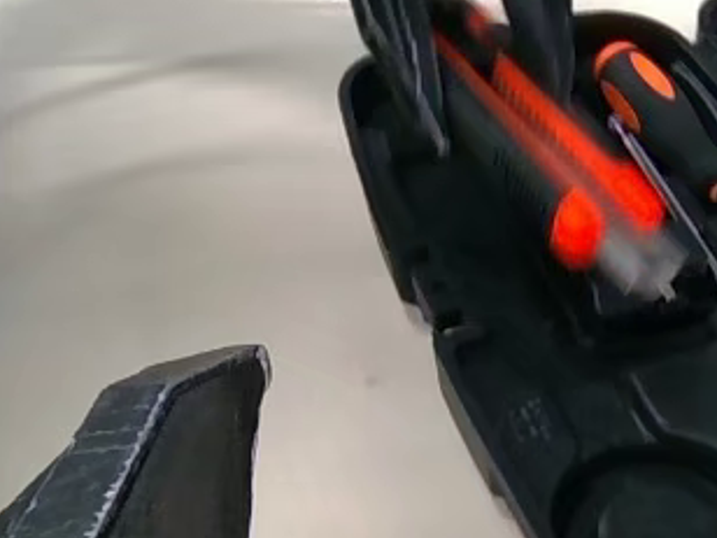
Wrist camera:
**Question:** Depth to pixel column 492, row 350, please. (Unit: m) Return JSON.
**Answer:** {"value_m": 0.261}

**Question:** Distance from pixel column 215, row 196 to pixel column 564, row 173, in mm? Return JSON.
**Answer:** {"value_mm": 130}

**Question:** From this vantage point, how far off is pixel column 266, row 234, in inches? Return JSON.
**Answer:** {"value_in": 12.5}

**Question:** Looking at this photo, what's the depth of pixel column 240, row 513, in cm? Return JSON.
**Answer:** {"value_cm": 8.7}

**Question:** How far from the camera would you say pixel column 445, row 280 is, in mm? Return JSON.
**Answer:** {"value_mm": 279}

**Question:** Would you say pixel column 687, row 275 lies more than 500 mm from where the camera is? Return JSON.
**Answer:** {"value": false}

